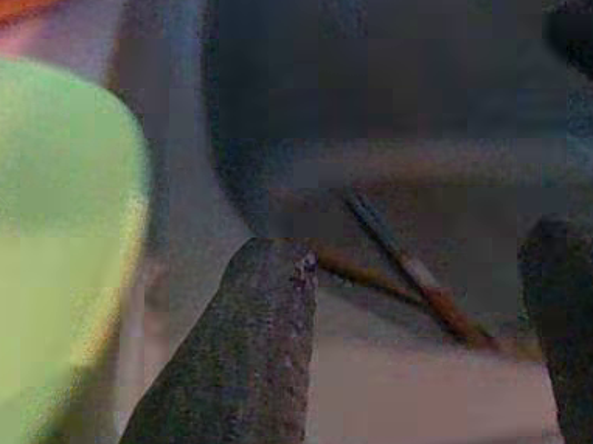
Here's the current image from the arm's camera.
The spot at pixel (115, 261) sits 0.15 meters from the camera.
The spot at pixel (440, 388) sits 0.14 meters from the camera.
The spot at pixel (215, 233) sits 0.18 meters from the camera.
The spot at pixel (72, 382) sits 0.13 meters from the camera.
